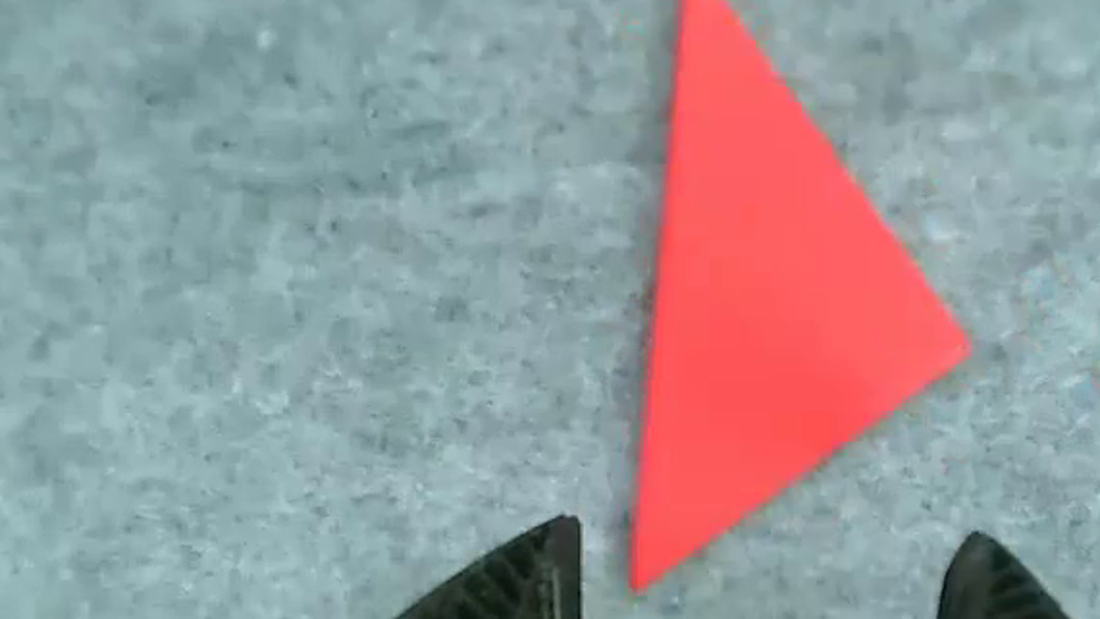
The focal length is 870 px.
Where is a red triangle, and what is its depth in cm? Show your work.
Location: (798, 321)
Endpoints: (658, 276), (938, 301)
Apparent size = sqrt((938 - 658)**2 + (301 - 276)**2) = 281 px
Real size ~ 4.4 cm
Distance from the camera = focal length * real size / apparent size = 870 * 4.4 / 281 = 13.6 cm
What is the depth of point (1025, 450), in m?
0.145
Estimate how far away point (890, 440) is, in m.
0.145
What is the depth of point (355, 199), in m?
0.132
